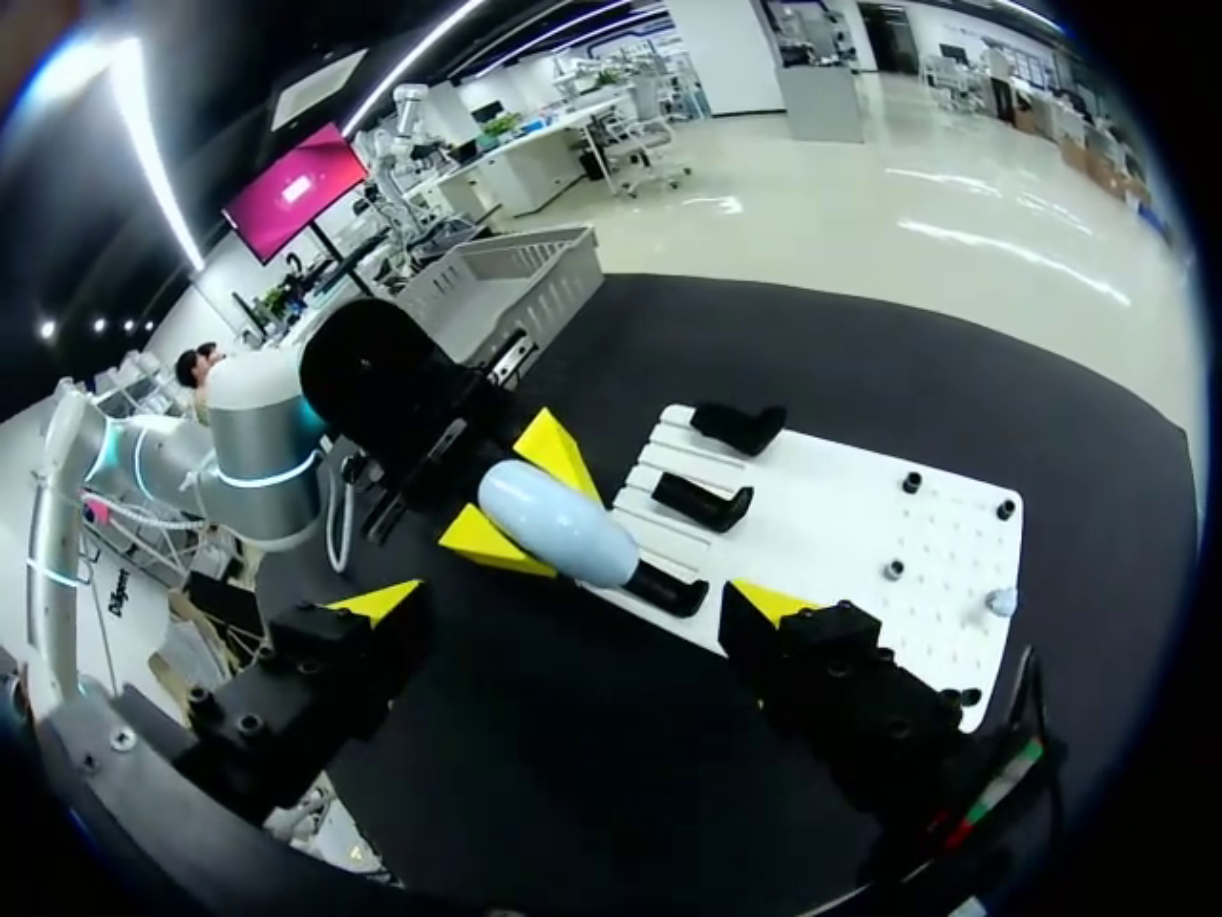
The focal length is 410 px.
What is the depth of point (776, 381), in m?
0.297
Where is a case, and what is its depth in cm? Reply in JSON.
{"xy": [558, 524], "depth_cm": 11.5}
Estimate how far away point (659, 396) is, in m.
0.338
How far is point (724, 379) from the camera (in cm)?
32.0
